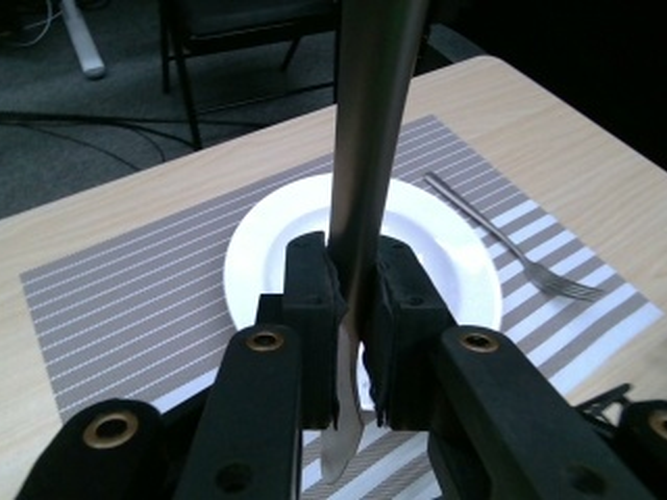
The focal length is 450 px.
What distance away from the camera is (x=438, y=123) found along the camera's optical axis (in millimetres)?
525

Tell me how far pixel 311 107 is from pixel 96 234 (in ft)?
4.02

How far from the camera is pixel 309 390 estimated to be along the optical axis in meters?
0.08

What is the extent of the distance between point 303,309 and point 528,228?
16.33 inches

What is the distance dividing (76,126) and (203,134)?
0.40 meters

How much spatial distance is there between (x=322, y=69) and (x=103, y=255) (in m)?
1.45

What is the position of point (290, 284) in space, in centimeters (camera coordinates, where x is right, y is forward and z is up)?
(-0.8, 8.5, -0.6)

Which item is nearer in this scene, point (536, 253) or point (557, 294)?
point (557, 294)

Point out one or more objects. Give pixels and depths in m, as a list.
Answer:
- plate [451, 251]: 0.379 m
- knife [374, 126]: 0.067 m

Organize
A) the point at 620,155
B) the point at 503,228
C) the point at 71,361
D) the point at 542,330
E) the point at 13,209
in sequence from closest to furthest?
the point at 71,361 → the point at 542,330 → the point at 503,228 → the point at 620,155 → the point at 13,209

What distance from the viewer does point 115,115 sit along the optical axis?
140.0 cm

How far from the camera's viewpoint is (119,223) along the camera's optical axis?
1.281 feet

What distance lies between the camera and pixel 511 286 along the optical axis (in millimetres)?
400

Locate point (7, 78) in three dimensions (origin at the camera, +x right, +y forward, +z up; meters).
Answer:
(-1.099, 1.453, 0.580)

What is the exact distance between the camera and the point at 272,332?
0.242 ft

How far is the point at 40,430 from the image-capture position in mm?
285

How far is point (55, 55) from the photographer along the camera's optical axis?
1558 millimetres

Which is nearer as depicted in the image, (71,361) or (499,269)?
(71,361)
